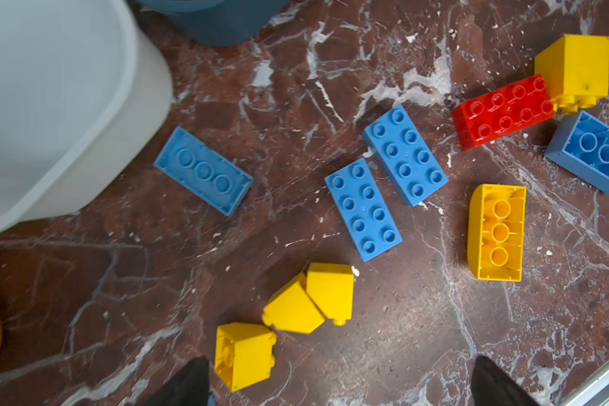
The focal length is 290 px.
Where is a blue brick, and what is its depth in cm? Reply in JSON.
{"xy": [188, 161], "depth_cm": 21.7}
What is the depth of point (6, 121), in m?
0.219
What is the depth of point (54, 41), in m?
0.219
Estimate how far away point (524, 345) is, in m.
0.234
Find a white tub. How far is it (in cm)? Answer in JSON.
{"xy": [48, 85], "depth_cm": 22.0}
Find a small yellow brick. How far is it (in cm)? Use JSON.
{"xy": [328, 278], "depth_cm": 19.9}
